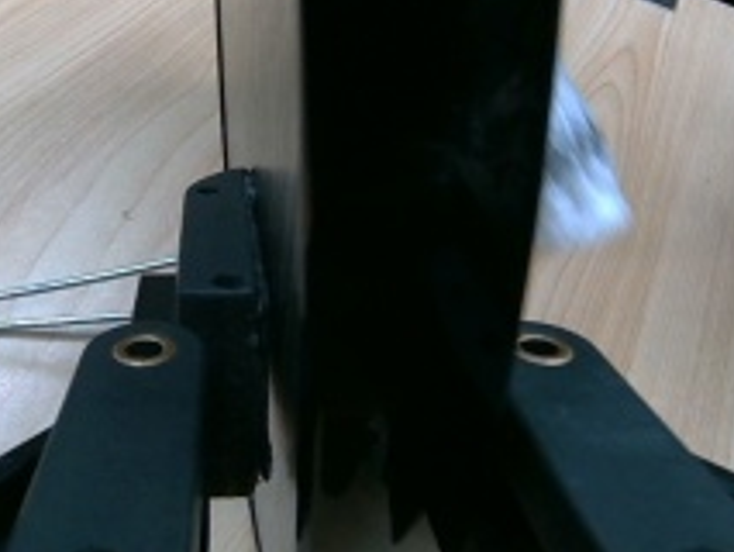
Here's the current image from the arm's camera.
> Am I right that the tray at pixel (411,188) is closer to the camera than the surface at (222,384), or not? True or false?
true
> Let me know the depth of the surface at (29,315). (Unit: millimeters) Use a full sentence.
The depth of the surface at (29,315) is 189 millimeters.
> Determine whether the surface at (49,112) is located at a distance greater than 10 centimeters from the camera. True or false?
true
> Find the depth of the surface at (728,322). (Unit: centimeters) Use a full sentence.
From the viewpoint of this photo, the surface at (728,322) is 26.8 centimeters away.
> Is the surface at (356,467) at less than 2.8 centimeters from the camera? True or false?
false
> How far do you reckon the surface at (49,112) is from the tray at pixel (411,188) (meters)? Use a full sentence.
The direct distance between the surface at (49,112) and the tray at pixel (411,188) works out to 0.223 meters.
